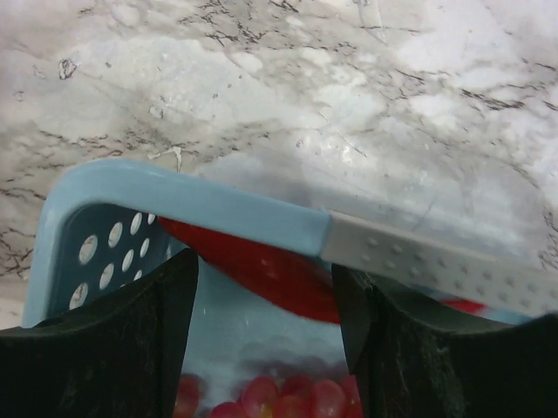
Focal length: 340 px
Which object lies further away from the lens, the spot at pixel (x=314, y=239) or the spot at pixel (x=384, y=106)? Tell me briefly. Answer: The spot at pixel (x=384, y=106).
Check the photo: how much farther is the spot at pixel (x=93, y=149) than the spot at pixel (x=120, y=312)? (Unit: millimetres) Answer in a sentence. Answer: The spot at pixel (x=93, y=149) is 77 mm farther back.
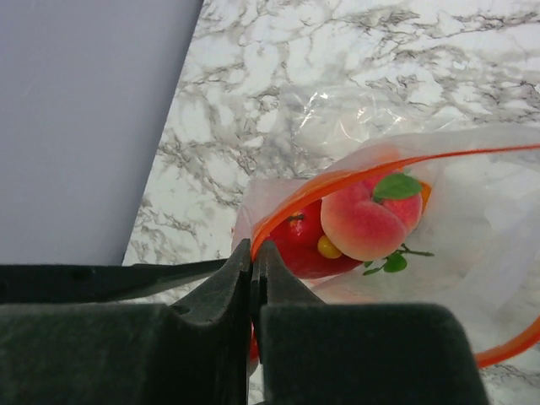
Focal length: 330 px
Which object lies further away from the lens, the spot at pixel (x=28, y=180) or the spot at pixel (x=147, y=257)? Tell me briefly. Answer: The spot at pixel (x=147, y=257).
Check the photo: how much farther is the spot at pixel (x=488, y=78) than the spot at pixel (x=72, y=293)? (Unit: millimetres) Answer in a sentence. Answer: The spot at pixel (x=488, y=78) is 220 mm farther back.
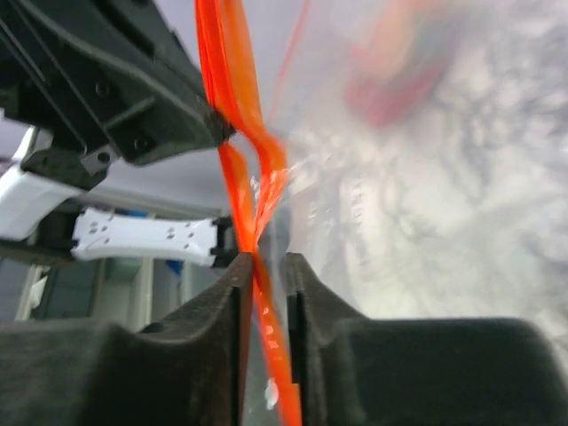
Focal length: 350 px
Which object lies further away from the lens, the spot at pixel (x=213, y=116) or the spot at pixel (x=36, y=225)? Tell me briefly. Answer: The spot at pixel (x=36, y=225).
